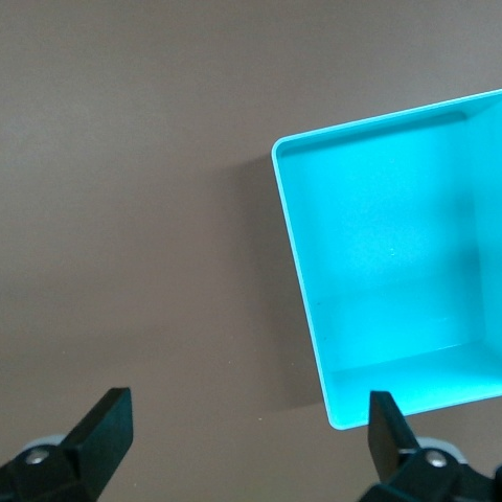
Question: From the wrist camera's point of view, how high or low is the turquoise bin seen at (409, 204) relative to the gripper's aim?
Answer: Just 80 mm up.

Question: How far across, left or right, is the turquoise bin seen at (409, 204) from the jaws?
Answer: About 169 mm right.

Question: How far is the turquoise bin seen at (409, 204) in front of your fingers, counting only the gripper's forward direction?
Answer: Something like 333 mm.

